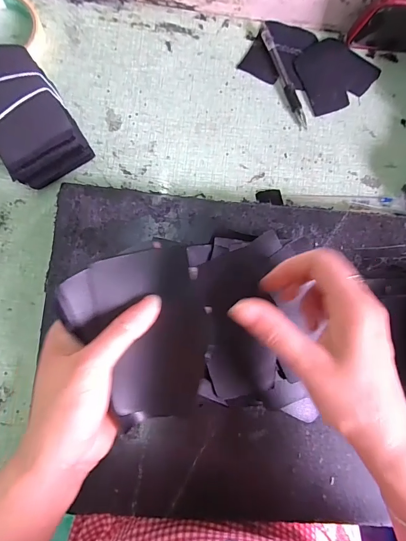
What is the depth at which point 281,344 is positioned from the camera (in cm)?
21.4

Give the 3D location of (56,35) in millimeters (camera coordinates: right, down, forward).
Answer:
(-164, -264, 399)

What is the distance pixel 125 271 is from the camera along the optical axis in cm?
24.0

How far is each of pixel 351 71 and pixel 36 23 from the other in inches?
14.29

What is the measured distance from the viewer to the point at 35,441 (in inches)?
7.95

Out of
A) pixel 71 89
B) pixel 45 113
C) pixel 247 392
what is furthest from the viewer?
pixel 71 89

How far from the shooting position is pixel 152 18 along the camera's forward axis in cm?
41.4

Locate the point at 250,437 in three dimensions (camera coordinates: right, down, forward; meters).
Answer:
(0.044, 0.156, 0.331)

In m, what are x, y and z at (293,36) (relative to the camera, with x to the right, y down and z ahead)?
(0.107, -0.279, 0.423)

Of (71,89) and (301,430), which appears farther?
(71,89)

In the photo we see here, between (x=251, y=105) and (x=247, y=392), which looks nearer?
(x=247, y=392)

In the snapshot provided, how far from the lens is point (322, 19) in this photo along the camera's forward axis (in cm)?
42.3

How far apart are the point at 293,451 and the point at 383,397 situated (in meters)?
0.152

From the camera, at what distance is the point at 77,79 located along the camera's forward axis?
393 millimetres

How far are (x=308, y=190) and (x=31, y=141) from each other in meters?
0.286

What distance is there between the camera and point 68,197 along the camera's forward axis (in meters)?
0.345

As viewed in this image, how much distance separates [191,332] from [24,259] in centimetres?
19.8

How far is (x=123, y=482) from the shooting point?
314mm

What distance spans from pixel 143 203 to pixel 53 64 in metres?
0.199

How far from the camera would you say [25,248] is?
1.179ft

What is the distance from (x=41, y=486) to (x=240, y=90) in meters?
0.412

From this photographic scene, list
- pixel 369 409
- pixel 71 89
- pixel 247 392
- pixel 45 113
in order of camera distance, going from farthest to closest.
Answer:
pixel 71 89 > pixel 45 113 > pixel 247 392 > pixel 369 409

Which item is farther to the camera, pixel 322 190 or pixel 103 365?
pixel 322 190
